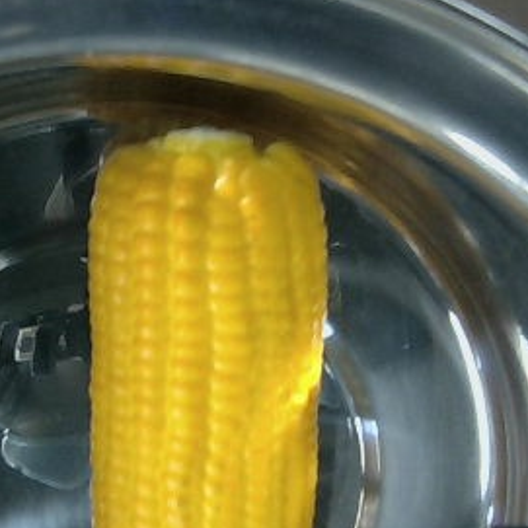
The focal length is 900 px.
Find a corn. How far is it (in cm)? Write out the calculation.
Location: (207, 236)
Edge pixels: (92, 411), (314, 411)
Size in the image = 314 - 92 = 222 px
Actual size ≈ 4.7 cm
Depth = focal length · actual size / size in the image = 900 · 4.7 / 222 = 19.1 cm
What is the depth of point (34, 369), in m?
0.231
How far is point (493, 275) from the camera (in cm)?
19.0
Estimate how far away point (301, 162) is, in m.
0.180
